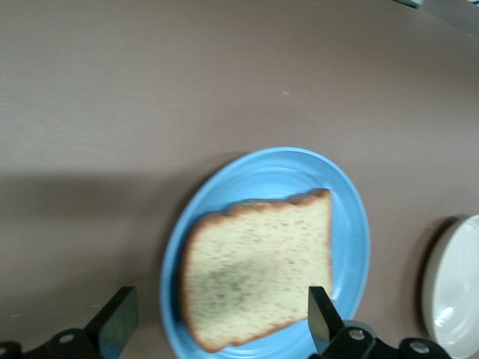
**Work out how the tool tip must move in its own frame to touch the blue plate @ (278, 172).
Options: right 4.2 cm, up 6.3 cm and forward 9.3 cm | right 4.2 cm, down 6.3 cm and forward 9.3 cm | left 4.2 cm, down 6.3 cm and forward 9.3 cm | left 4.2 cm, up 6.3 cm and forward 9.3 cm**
right 4.2 cm, up 6.3 cm and forward 9.3 cm

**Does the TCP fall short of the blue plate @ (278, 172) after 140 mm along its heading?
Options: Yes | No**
No

